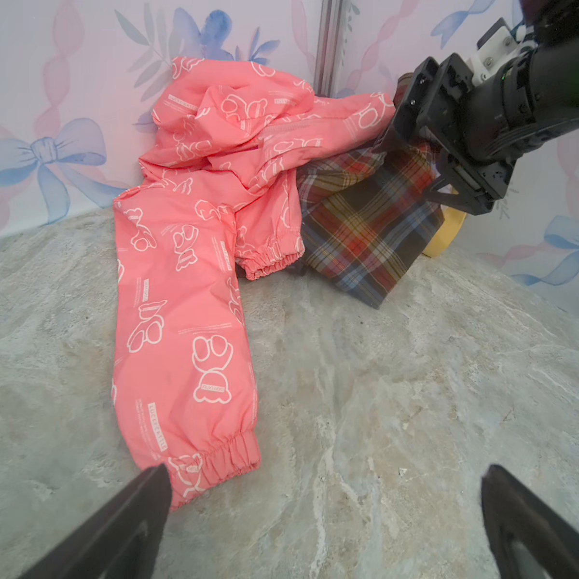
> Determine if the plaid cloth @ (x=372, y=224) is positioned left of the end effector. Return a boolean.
False
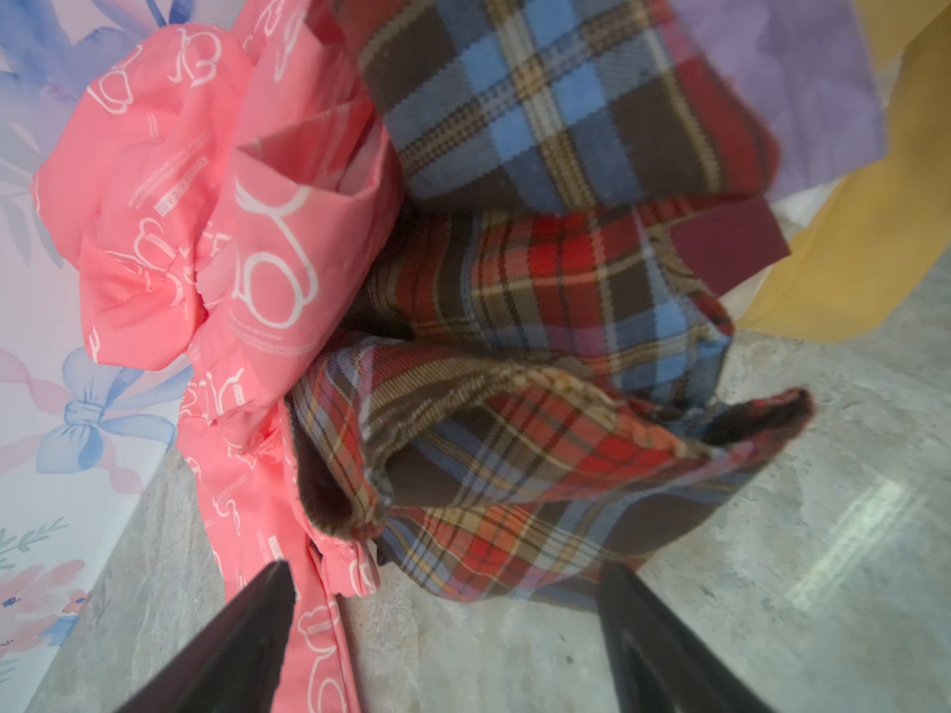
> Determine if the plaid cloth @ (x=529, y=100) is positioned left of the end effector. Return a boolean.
False
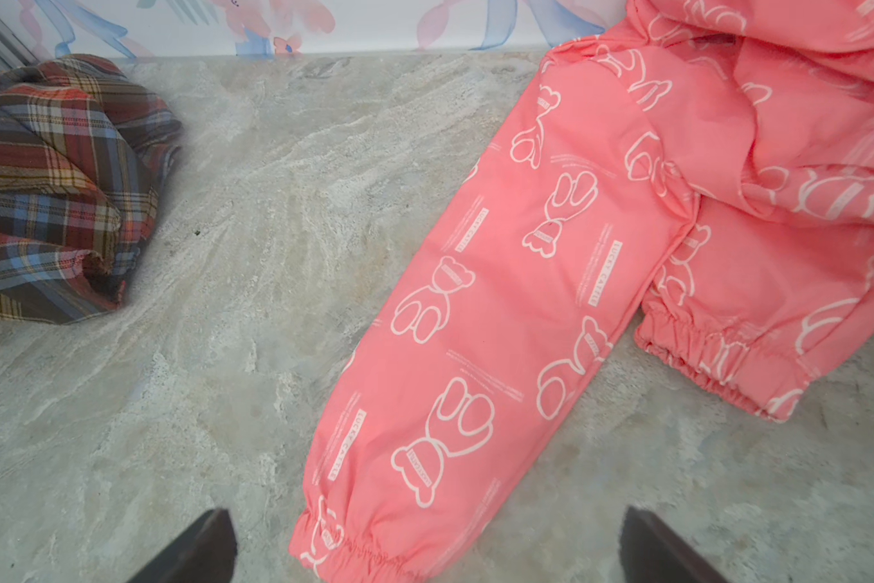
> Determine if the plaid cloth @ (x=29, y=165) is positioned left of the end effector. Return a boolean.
True
